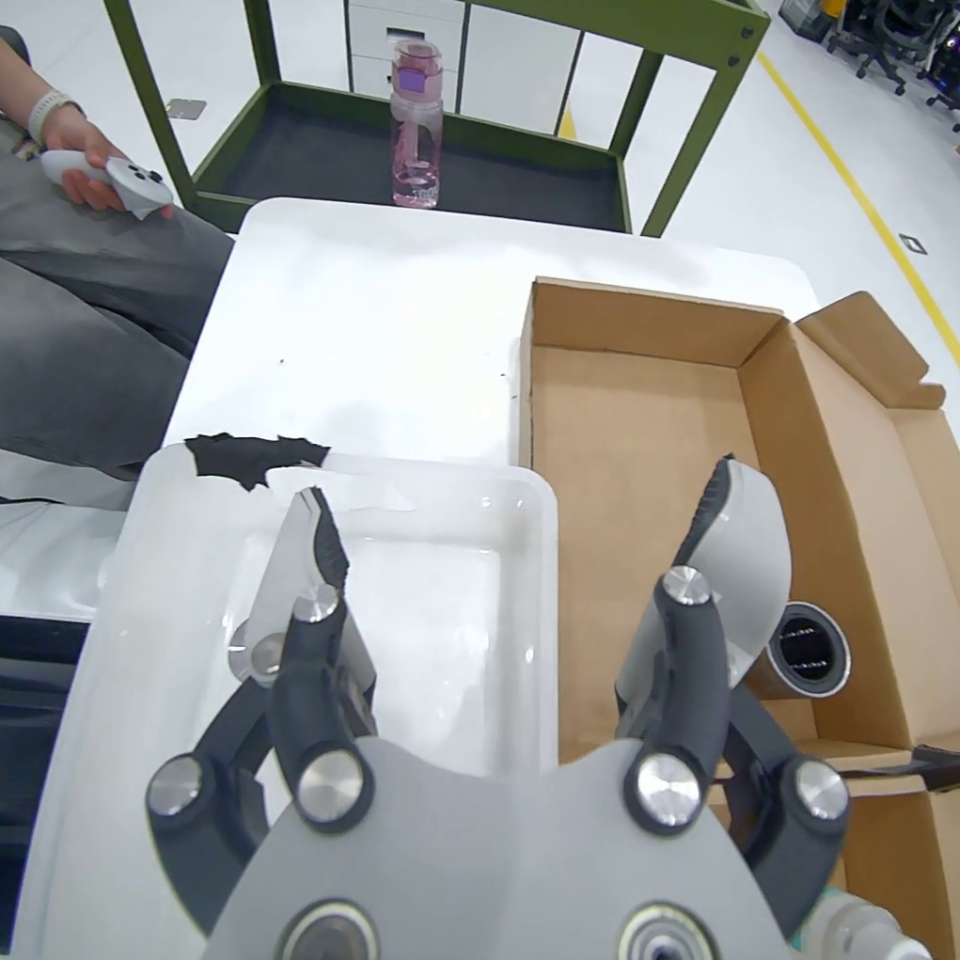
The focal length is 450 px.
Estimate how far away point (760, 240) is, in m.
1.612
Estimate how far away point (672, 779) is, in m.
0.057
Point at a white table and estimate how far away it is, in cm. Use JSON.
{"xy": [385, 310], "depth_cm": 39.0}
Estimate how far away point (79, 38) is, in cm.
151.8
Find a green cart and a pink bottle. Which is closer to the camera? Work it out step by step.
Green cart: pixel (516, 180), depth ≈ 80.0 cm
Pink bottle: pixel (417, 123), depth ≈ 61.8 cm
Depths: 61.8 < 80.0
Closer to the camera: pink bottle
